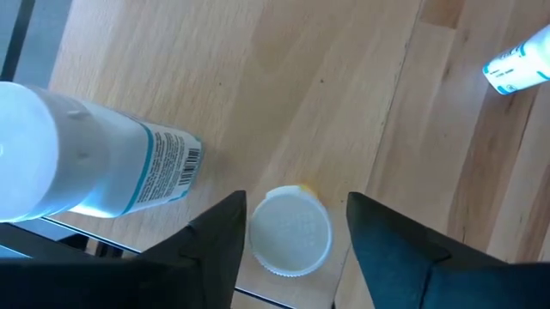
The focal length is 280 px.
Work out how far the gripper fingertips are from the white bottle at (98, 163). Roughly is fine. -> 72 millimeters
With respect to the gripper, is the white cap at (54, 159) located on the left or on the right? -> left
